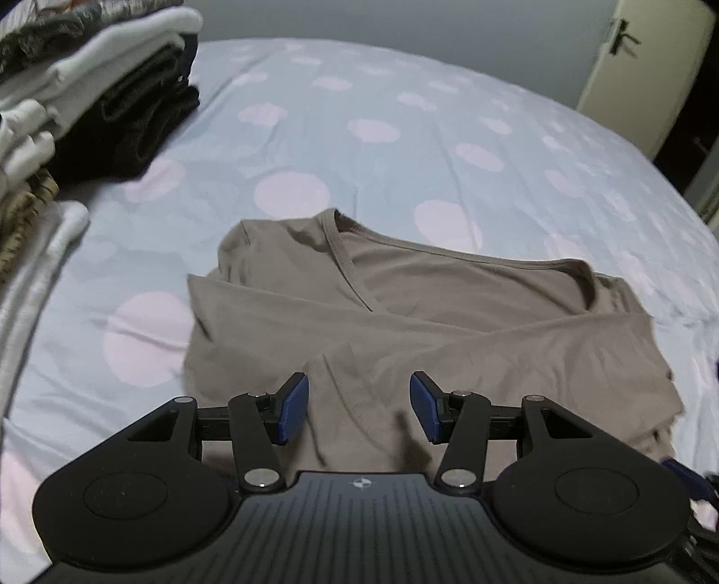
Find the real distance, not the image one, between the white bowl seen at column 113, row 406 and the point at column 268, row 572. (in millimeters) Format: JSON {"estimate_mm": null}
Find the depth of the point at column 599, row 308. (in millimeters) Format: JSON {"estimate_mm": 274}
Find a taupe V-neck shirt. Give the pixel, then the depth in millimeters. Format: JSON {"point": [449, 314], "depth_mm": 245}
Am I right that the point at column 255, row 62 is closer to the camera than the point at column 231, row 276, or not? Format: JSON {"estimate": false}
